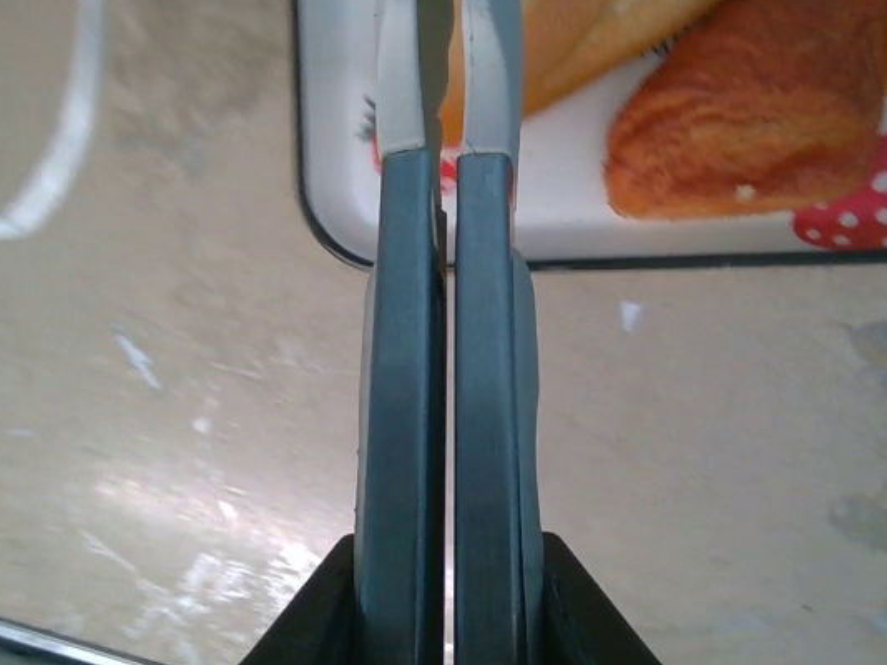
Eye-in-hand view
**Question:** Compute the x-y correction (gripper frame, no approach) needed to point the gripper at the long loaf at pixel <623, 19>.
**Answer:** 6.8 cm right, then 6.9 cm up

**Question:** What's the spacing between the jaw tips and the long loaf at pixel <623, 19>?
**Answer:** 23.6 cm

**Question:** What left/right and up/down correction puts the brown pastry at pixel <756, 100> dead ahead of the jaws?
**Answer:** 11.9 cm right, then 4.1 cm up

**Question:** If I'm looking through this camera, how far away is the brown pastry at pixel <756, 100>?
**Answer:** 25.1 cm

